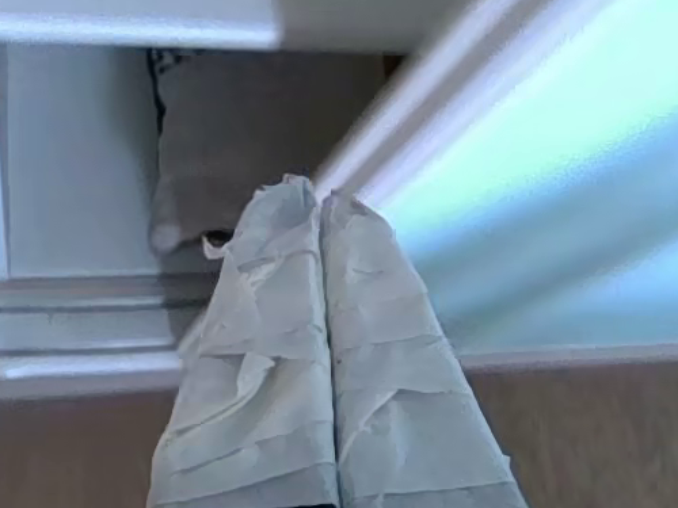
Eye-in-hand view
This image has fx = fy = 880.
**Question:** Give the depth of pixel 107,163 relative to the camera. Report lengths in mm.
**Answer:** approx. 886 mm

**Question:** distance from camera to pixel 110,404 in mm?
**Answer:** approx. 892 mm

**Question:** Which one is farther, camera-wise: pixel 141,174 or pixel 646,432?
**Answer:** pixel 646,432

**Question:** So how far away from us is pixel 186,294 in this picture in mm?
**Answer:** approx. 878 mm

